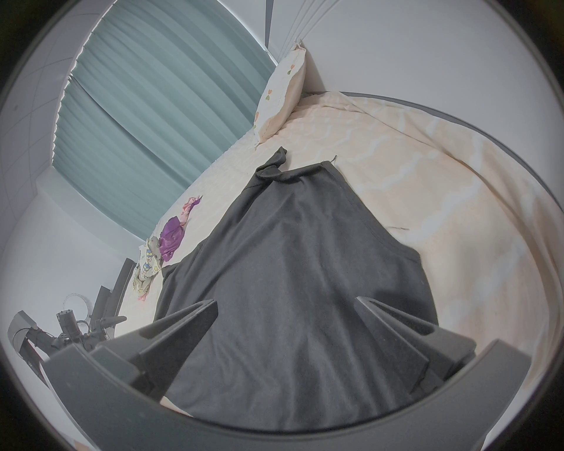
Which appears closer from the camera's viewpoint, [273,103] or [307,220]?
[307,220]

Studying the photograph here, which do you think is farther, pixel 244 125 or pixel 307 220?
pixel 244 125

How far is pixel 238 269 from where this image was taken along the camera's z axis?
22.1 centimetres

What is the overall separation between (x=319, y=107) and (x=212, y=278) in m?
0.613

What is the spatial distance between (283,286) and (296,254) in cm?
4.0

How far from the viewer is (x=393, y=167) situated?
16.5cm

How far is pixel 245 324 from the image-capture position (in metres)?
0.160

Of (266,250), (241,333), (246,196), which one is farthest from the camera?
(246,196)

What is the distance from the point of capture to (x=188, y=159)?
1449 mm

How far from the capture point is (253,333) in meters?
0.148

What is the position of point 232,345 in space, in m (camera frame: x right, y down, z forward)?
(-0.059, 0.146, 0.151)

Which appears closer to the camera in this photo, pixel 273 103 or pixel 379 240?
pixel 379 240

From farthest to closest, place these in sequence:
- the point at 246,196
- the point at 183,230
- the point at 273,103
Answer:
the point at 183,230 → the point at 273,103 → the point at 246,196

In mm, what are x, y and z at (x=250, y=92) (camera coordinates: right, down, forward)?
(-283, -1230, 1104)

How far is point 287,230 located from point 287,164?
0.638 feet

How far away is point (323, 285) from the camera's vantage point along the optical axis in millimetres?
137

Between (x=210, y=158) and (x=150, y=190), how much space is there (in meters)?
1.008

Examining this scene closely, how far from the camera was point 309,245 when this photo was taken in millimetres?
174

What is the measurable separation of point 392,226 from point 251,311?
0.180 metres

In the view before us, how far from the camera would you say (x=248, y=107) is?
47.31 inches

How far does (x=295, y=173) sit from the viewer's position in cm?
25.2

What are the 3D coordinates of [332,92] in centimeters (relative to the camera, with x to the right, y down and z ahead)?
(18.0, -46.4, 40.8)

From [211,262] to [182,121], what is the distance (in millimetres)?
1643
